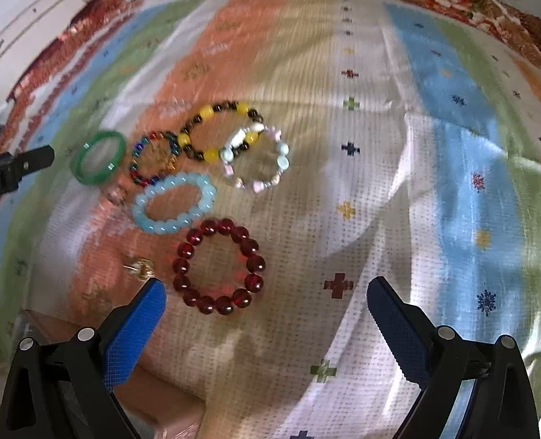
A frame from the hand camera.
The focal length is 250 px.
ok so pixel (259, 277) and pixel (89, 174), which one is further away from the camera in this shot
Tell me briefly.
Pixel (89, 174).
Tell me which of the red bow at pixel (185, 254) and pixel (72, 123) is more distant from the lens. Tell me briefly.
I'd need a view that shows the red bow, and this one doesn't.
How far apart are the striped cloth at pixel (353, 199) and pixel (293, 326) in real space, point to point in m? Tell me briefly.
Around 0.106 meters.
